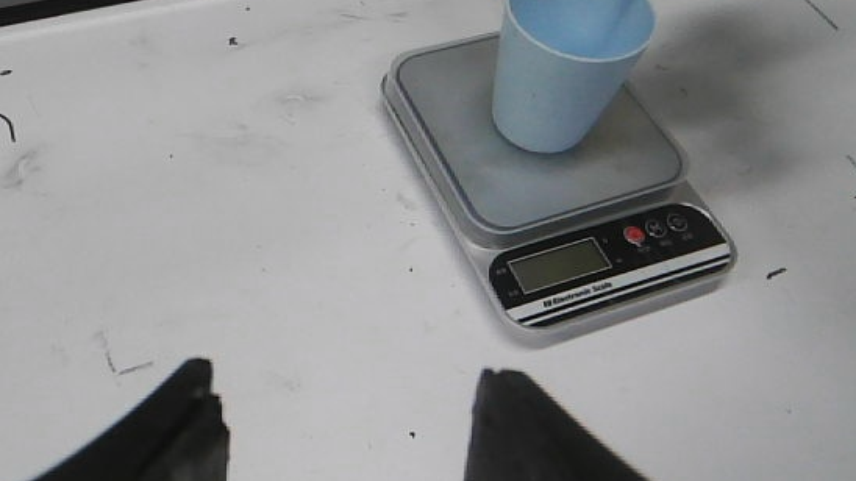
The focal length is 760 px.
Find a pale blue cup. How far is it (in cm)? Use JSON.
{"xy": [578, 19], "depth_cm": 42.2}
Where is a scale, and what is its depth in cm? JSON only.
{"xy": [592, 236], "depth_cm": 42.9}
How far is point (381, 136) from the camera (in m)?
0.49
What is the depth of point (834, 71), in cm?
55.4
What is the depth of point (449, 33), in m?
0.55
